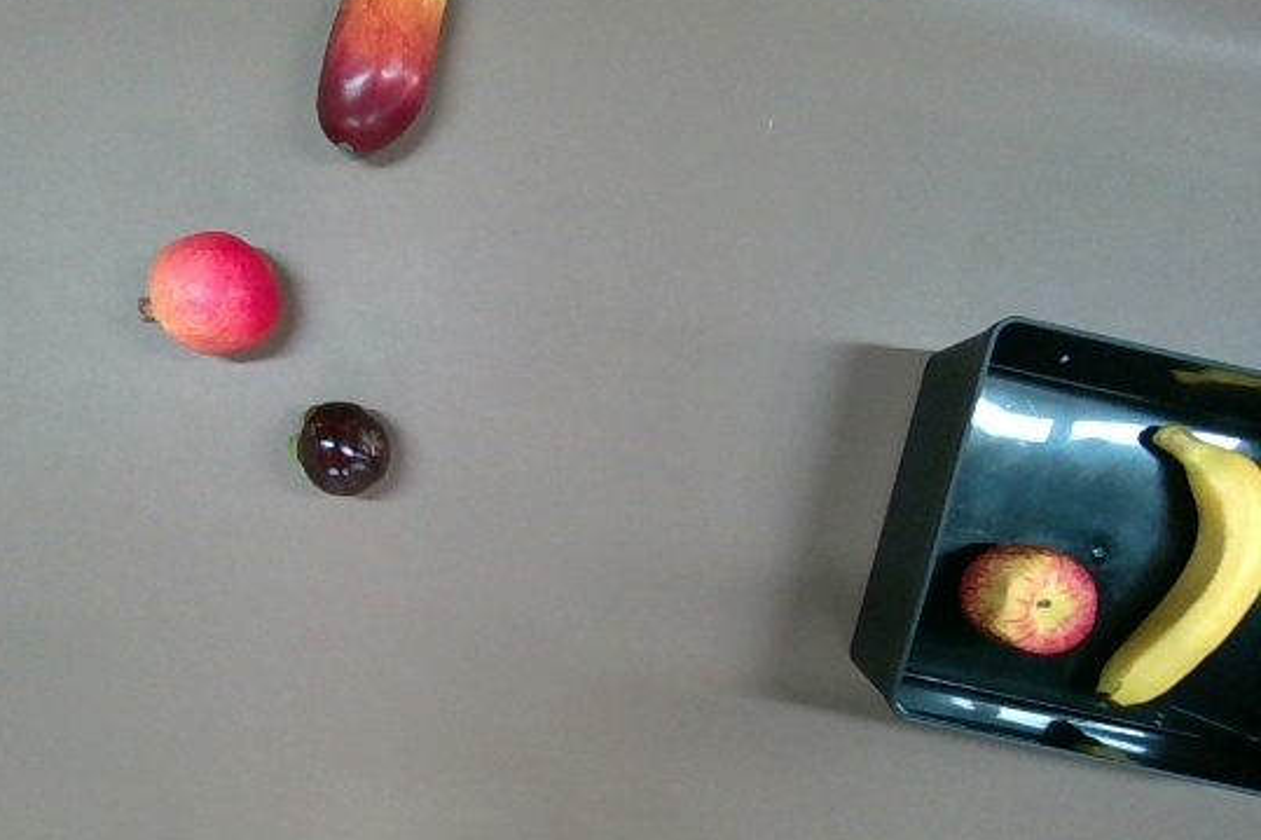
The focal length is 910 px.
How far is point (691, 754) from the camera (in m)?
0.65
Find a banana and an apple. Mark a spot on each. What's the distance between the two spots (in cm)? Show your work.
Banana: pixel (1217, 590), depth ≈ 58.5 cm
Apple: pixel (1030, 597), depth ≈ 56.2 cm
Gap across the image ≈ 13.6 cm
Depth gap = 58.5 - 56.2 = 2.3 cm
Distance = √(gap across the image² + depth gap²) = √(13.6² + 2.3²) = 13.8 cm
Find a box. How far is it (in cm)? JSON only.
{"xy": [1023, 450], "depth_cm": 61.6}
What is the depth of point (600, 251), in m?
0.60
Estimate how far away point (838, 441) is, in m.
0.62
